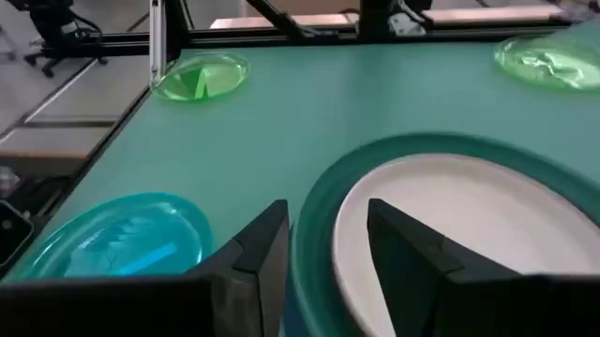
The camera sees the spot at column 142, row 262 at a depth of 25.4 centimetres.
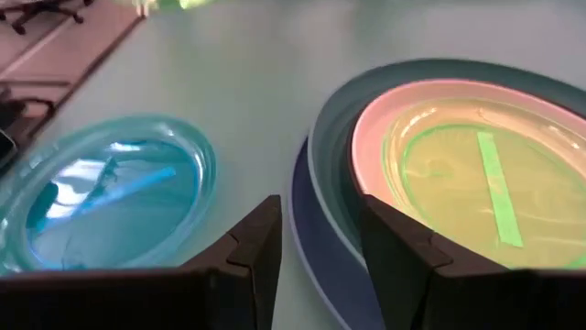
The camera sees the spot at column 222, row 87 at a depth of 31.7 centimetres.
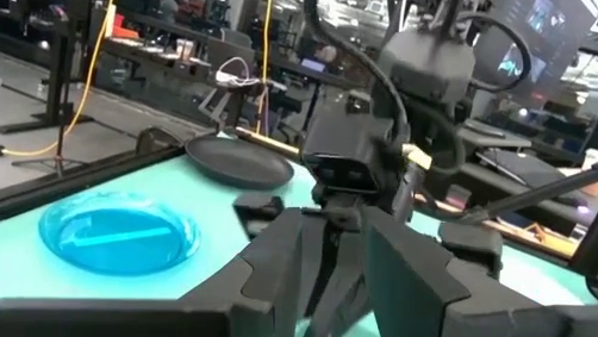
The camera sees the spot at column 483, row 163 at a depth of 111.0 centimetres.
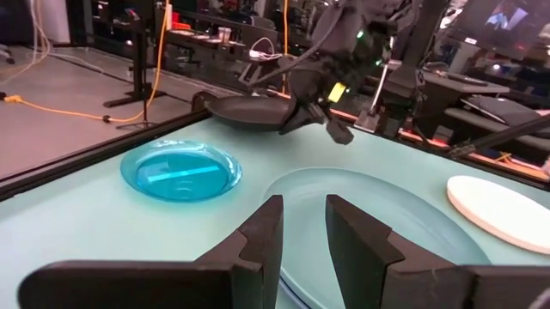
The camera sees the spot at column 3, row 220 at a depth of 26.1 centimetres.
